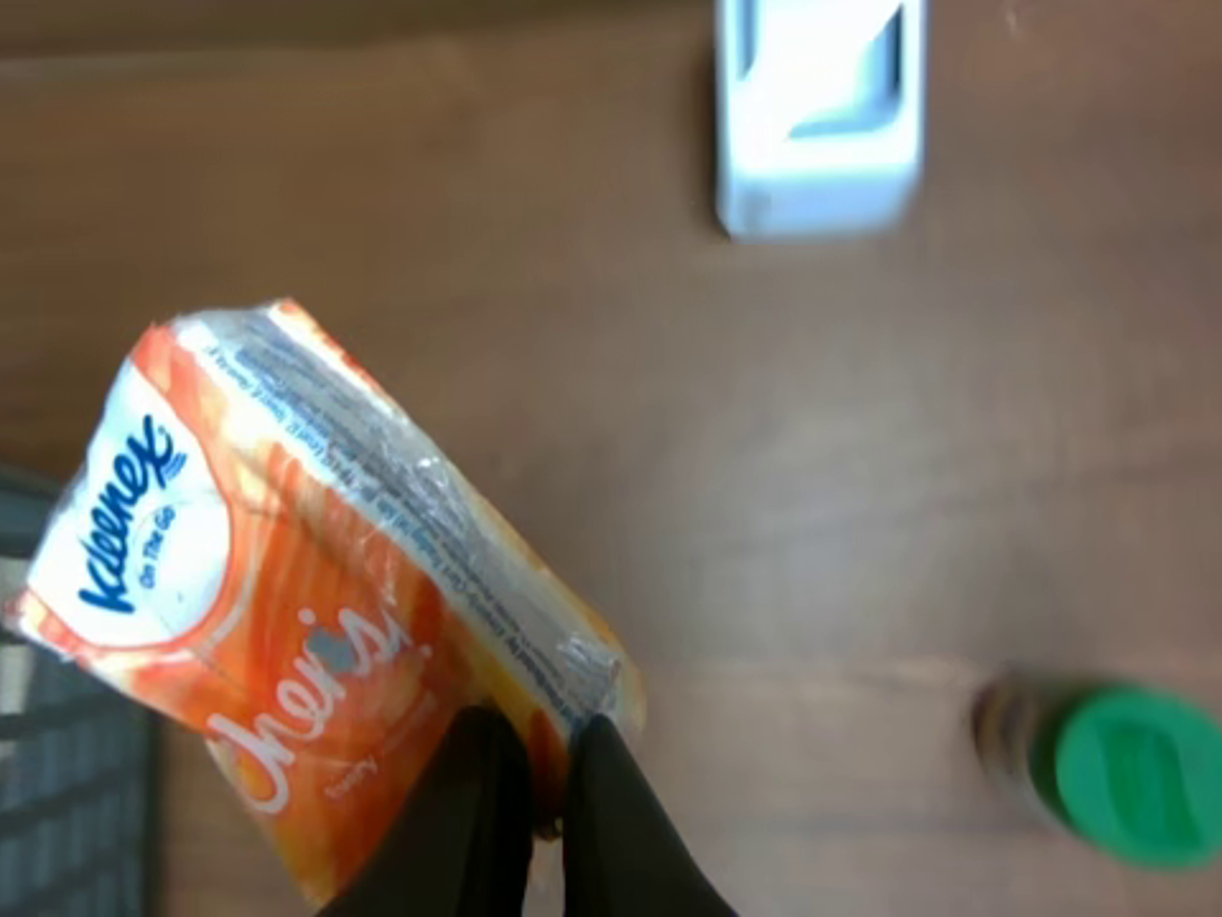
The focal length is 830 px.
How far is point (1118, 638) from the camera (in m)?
0.394
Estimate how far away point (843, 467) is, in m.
0.424
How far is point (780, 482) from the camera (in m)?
0.428
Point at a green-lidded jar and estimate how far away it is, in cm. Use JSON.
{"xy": [1113, 755], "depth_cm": 31.3}
